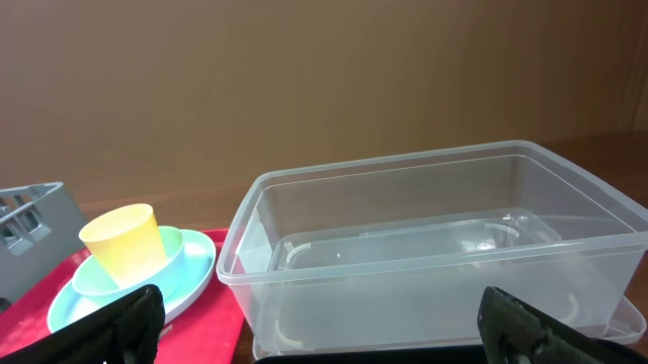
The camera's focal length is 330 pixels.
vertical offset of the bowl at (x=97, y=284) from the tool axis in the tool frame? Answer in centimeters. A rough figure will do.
down 18 cm
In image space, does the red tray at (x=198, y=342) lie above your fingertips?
no
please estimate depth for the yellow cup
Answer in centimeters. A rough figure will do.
roughly 33 cm
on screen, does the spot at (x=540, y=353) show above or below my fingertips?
below
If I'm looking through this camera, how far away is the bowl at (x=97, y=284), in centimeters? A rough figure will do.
roughly 35 cm
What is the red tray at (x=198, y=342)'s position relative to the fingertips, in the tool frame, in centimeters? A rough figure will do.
left 12 cm; down 20 cm; forward 14 cm
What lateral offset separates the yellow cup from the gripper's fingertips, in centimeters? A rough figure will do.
left 21 cm
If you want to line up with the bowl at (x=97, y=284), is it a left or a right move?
left
